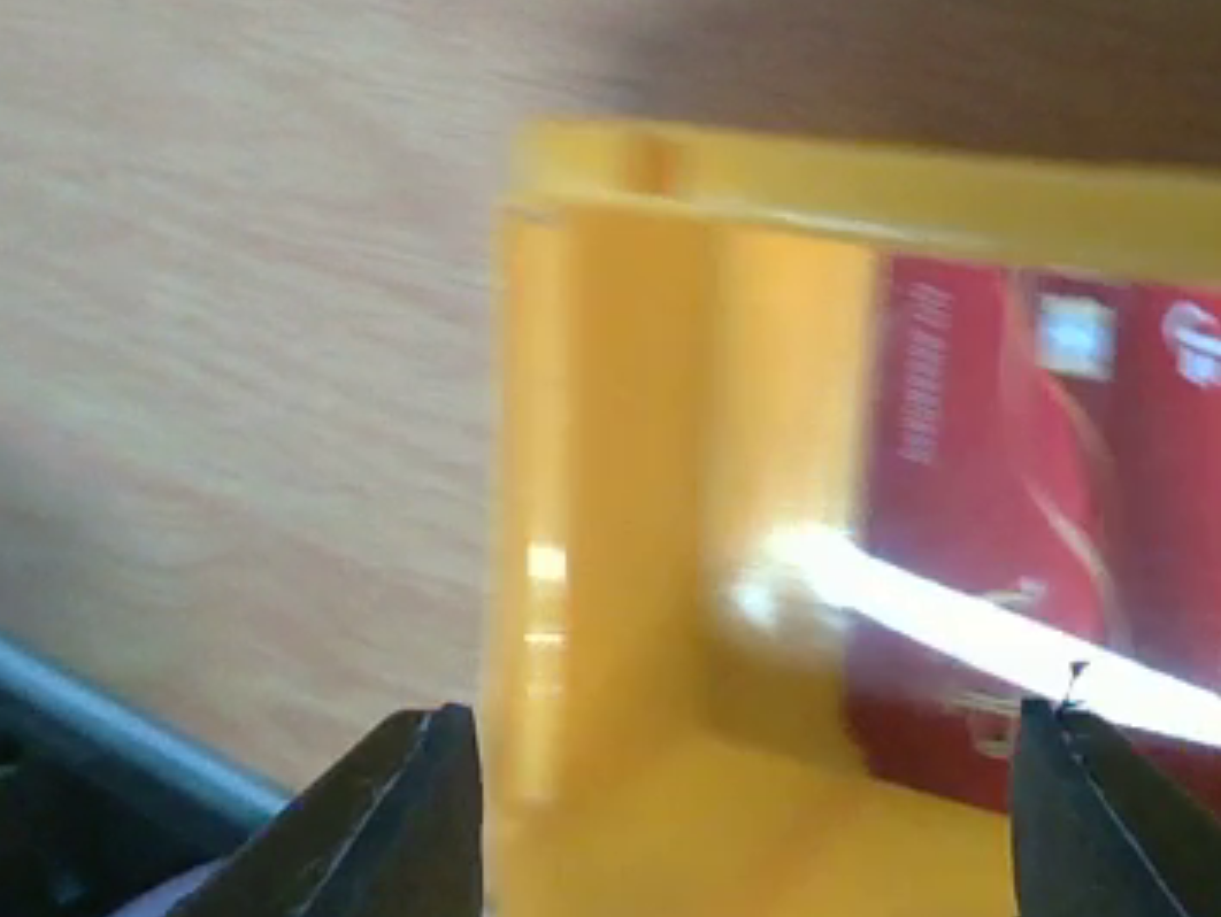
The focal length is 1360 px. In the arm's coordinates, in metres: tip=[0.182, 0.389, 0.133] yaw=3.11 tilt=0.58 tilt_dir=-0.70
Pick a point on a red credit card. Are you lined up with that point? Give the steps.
Red credit card: pixel (1084, 442)
Spot straight below the gripper: (1111, 468)
Error right in the picture ≈ -0.003 m
Error up in the picture ≈ 0.004 m
Picture right, in the arm's axes = (cos(yaw), sin(yaw)) = (cos(3.11), sin(3.11)) = (-1.000, 0.032)
Picture up, in the arm's axes = (-sin(yaw), cos(yaw)) = (-0.032, -1.000)
Move = error right × picture right + error up × picture up = -0.003 × (-1.000, 0.032) + 0.004 × (-0.032, -1.000) = (0.003, -0.004) m
Target = tip + move = (0.182, 0.389) + (0.003, -0.004) = (0.185, 0.385) m
Distance to move = √(0.003² + (-0.004)²) = 0.005 m
Lined up (within 0.02 m)? 0.005 < 0.02, so yes
